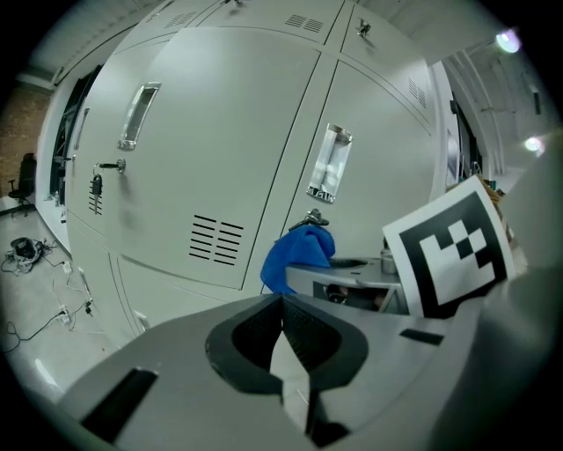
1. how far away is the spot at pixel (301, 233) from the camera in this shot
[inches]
The depth is 5.7 inches.
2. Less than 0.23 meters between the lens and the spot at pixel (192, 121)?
yes
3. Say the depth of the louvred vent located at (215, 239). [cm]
That's 16.6 centimeters.
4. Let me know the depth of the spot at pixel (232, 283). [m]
Somewhere near 0.186 meters.
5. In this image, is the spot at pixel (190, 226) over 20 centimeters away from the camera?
no
